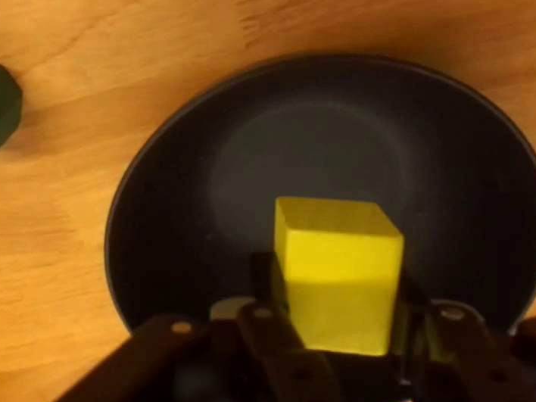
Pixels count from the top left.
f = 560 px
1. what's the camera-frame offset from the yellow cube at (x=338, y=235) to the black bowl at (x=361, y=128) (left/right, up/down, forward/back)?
34 millimetres to the right; 47 millimetres up; 111 millimetres forward
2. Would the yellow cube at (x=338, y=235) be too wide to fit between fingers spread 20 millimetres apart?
yes
